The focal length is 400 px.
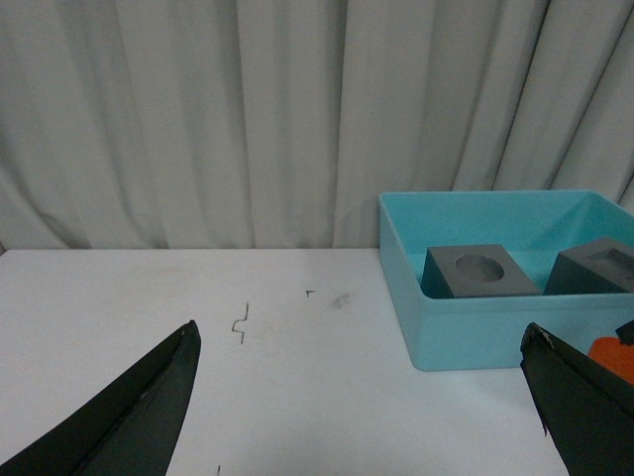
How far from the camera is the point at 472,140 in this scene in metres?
0.517

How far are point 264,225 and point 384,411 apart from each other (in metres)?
0.321

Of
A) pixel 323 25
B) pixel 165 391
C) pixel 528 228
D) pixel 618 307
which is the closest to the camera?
pixel 165 391

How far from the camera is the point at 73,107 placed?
47.6 centimetres

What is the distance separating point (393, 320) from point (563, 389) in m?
0.404

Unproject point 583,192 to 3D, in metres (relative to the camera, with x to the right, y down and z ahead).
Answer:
(0.381, -0.073, 0.559)

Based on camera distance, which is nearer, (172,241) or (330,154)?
(330,154)

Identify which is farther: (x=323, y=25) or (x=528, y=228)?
(x=528, y=228)

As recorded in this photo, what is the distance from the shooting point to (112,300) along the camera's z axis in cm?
51.8

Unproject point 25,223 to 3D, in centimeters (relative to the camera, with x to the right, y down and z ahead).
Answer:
(-44.1, -3.1, 59.3)

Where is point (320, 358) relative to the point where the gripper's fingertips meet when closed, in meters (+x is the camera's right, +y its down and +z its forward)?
(-0.005, 0.104, 0.331)

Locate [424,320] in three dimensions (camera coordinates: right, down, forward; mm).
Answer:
(101, 72, 370)

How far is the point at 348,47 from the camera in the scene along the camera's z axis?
442 millimetres

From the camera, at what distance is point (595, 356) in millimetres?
332

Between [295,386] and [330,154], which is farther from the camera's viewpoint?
[330,154]

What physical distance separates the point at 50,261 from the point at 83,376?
0.266 m

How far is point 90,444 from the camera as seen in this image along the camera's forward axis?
62 mm

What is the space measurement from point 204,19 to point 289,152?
0.179 m

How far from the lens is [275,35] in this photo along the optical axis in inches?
17.21

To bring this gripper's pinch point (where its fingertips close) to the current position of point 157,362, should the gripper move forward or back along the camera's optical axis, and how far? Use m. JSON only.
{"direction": "back", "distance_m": 0.020}

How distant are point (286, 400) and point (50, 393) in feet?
0.796

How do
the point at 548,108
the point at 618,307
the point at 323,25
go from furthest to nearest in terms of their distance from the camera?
the point at 548,108, the point at 323,25, the point at 618,307

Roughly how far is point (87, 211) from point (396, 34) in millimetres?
482

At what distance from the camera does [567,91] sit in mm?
482

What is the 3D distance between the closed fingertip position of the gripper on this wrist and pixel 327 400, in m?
0.316

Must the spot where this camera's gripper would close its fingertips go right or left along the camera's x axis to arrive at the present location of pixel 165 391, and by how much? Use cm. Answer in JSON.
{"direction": "left", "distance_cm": 4.0}

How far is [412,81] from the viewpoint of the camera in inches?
18.47
